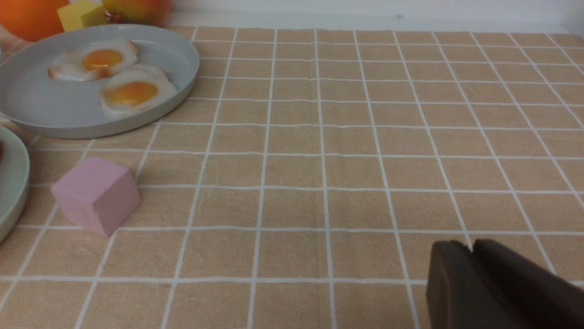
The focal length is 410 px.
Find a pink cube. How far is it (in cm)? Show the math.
Position in the image: (96, 194)
Opposite edges: (71, 221), (124, 167)
Size in the image = √((124 − 71)² + (221 − 167)²) = 76 px
Real size ≈ 5.2 cm
Distance from the camera = focal length × real size ÷ size in the image = 410 × 5.2 ÷ 76 = 28.1 cm
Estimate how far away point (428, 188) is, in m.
0.322
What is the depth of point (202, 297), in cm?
24.9
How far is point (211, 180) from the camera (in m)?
0.320
